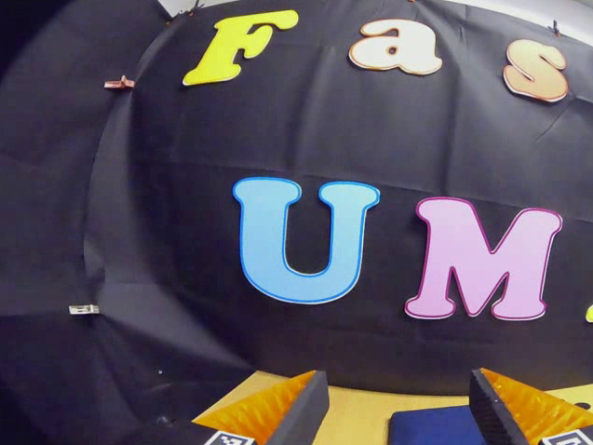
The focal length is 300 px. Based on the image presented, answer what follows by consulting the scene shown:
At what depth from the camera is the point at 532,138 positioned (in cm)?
37.1

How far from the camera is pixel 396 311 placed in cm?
47.2

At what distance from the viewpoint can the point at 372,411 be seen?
1.531ft

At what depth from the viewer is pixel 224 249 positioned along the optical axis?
0.55m

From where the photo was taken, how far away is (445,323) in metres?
0.45

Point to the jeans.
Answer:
(433, 436)

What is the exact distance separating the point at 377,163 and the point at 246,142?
23.6 cm

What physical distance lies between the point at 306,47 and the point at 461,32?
0.30 m

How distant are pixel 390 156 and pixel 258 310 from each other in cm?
39.2

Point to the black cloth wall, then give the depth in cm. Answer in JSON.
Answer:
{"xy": [384, 130], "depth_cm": 45.4}

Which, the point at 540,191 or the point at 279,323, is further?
the point at 279,323

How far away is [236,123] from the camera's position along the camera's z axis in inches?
20.51

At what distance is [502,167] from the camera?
15.55 inches

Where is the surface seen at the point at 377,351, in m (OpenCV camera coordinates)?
(0.133, 0.268, 0.483)

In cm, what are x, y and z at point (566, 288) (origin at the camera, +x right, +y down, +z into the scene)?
(49.4, 14.2, 37.4)

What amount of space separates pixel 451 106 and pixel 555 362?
24.82 inches

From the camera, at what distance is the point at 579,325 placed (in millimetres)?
358
